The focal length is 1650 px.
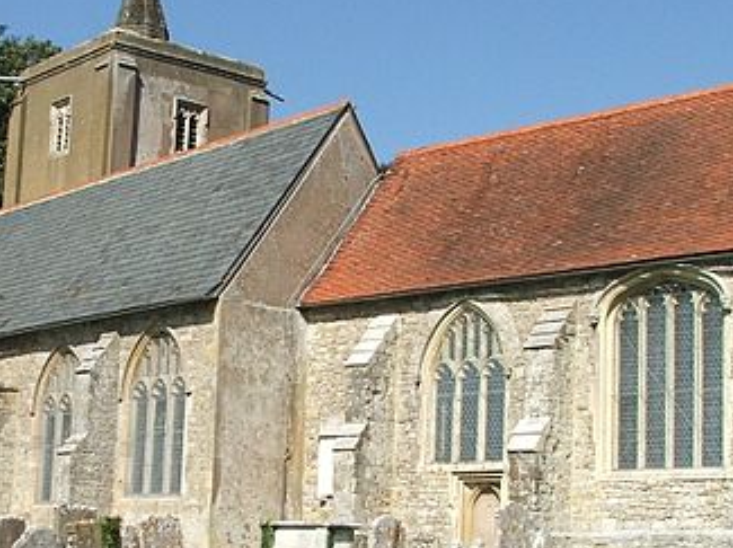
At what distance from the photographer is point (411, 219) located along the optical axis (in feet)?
96.3

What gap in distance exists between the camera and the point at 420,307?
27175mm

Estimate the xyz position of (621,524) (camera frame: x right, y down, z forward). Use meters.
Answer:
(3.62, 3.56, 23.56)

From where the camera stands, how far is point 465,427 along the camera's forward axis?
26420mm

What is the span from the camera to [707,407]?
76.2 feet

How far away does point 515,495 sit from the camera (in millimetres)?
23663

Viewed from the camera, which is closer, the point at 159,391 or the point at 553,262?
the point at 553,262

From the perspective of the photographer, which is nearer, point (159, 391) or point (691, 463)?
point (691, 463)

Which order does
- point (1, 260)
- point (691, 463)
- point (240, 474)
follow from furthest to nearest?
point (1, 260) → point (240, 474) → point (691, 463)

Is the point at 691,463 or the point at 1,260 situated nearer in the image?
the point at 691,463

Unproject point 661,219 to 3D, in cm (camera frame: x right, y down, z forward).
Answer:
(436, -80, 2447)

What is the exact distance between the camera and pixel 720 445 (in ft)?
75.3

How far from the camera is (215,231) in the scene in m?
30.3

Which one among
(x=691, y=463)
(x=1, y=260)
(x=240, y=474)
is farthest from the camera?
(x=1, y=260)

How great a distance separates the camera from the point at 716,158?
2531 cm

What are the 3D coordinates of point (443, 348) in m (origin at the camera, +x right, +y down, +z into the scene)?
(1.25, 1.21, 26.98)

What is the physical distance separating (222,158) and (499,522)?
13.8 meters

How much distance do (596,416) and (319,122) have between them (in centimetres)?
942

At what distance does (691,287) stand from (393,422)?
5929 mm

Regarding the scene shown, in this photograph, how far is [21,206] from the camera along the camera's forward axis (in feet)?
134

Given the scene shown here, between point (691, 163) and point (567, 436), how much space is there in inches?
188

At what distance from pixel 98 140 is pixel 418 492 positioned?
17.6m

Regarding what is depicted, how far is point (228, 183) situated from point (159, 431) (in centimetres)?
513
